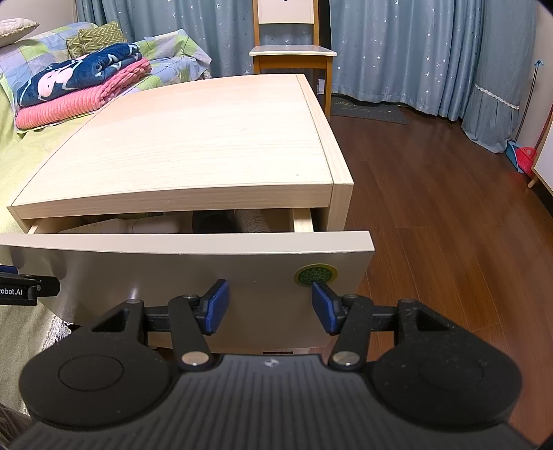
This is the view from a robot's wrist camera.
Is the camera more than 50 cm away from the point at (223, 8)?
Yes.
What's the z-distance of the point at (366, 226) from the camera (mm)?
797 mm.
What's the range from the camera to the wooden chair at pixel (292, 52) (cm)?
99.2 cm.
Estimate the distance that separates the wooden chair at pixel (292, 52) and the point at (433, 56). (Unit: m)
1.037 m.
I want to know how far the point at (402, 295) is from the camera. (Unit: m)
0.611 m.
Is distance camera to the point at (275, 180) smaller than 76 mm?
No.
